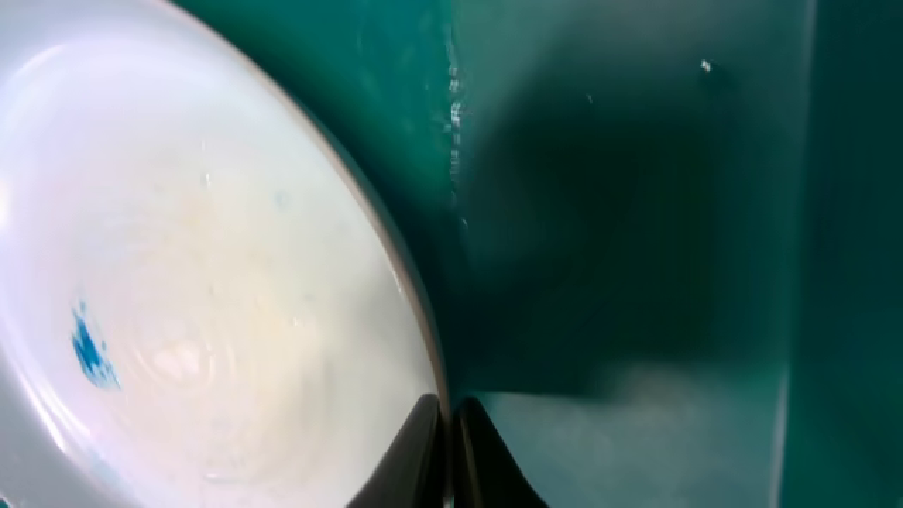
Please state the horizontal and vertical adjustment that aligns the gripper's axis with the light blue plate at (x=212, y=282). Tell me briefly.
59 mm left and 17 mm up in the gripper frame.
how much further does the gripper need to advance to be level with the light blue plate at (x=212, y=282)
Tell me briefly.
Still 28 mm.
